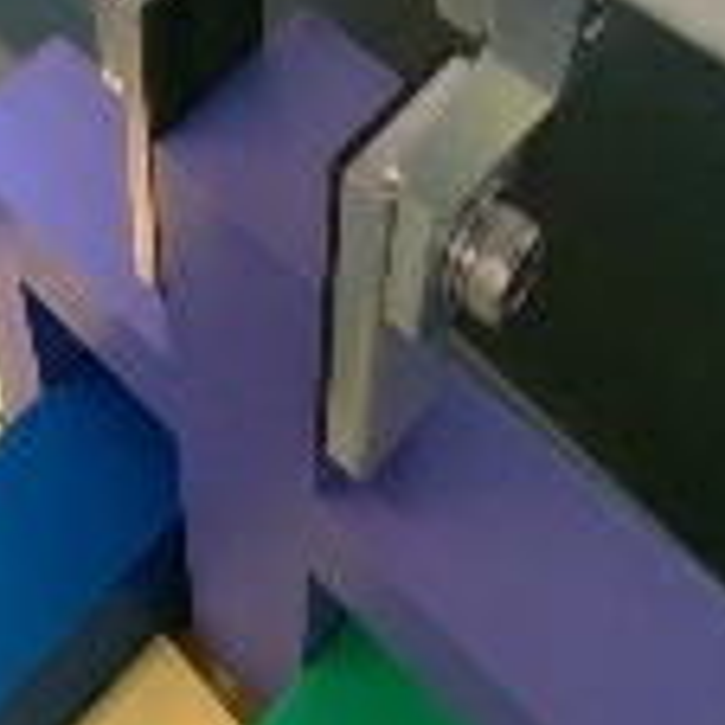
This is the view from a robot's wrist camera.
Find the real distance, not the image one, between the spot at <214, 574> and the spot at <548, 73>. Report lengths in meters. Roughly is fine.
About 0.11m, straight-line.
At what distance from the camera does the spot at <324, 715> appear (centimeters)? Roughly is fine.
Around 18cm.
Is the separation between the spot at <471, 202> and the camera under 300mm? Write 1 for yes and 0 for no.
1
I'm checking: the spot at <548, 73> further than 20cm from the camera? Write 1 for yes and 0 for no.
0
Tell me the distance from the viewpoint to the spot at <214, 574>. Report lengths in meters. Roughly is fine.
Depth: 0.19m.
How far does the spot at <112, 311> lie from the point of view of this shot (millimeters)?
Depth: 175mm.
